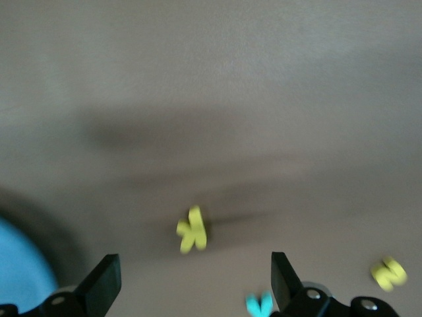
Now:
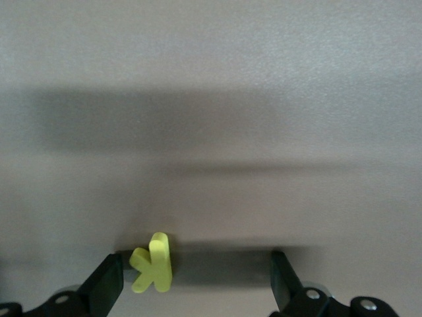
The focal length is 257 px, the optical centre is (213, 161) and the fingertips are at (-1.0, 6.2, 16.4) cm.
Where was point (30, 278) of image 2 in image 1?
[107, 250]
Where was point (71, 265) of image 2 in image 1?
[135, 237]
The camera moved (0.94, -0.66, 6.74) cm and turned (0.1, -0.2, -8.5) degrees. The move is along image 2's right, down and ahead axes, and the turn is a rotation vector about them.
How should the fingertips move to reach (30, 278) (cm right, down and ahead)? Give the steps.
Match in image 1: (107, 250)
Lens distortion: small
With the camera's turn undone = (107, 250) rotated by (-0.1, 0.2, 8.5) degrees = (96, 234)
Shift in x = 96 - 30 = 66 px
Pixels from centre = 96 - 213 = -117 px
Depth = (focal length * move right - pixels from centre * move ahead) / shift = (257 * 0.94 - (-117) * 6.74) / 66 = (241.58 - (-788.58)) / 66 = 1030.16 / 66 = 15.6 cm
Right of the camera: about -11.3 cm
Down from the camera: about 7.2 cm
Offset = (right, down, depth) - fingertips = (-11.3, 7.2, 15.6) - (-1.0, 6.2, 16.4) = (-10.3, 1.0, -0.8) cm
Would the fingertips close on that exact spot? no
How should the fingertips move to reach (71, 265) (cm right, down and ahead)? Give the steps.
Match in image 1: (135, 237)
Lens distortion: small
With the camera's turn undone = (135, 237) rotated by (-0.1, 0.2, 8.5) degrees = (126, 225)
Shift in x = 126 - 71 = 55 px
Pixels from centre = 126 - 213 = -87 px
Depth = (focal length * move right - pixels from centre * move ahead) / shift = (257 * 0.94 - (-87) * 6.74) / 55 = (241.58 - (-586.38)) / 55 = 827.96 / 55 = 15.1 cm
Right of the camera = (x - centre x) * depth / focal length = (71 - 213) * 15.1 / 257 = -8.3 cm
Down from the camera = (y - centre y) * depth / focal length = (265 - 161) * 15.1 / 257 = 6.1 cm
Offset = (right, down, depth) - fingertips = (-8.3, 6.1, 15.1) - (-1.0, 6.2, 16.4) = (-7.3, -0.1, -1.3) cm
Would the fingertips close on that exact spot? no
